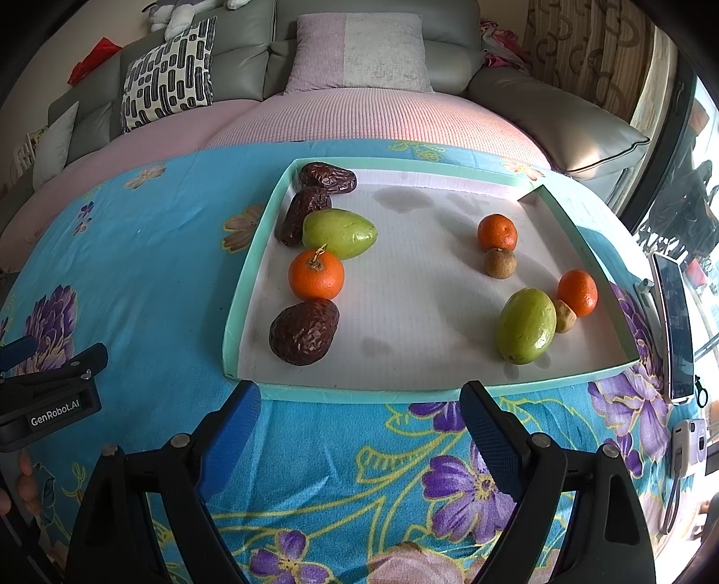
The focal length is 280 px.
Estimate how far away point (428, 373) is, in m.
0.159
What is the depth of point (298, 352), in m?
0.139
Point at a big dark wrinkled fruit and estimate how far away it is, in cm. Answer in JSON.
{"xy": [303, 331], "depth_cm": 14.1}
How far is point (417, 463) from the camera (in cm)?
12.9
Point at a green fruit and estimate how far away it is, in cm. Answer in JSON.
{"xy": [528, 317], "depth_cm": 14.1}
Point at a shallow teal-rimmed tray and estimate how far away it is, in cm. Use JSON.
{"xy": [418, 303], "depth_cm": 18.7}
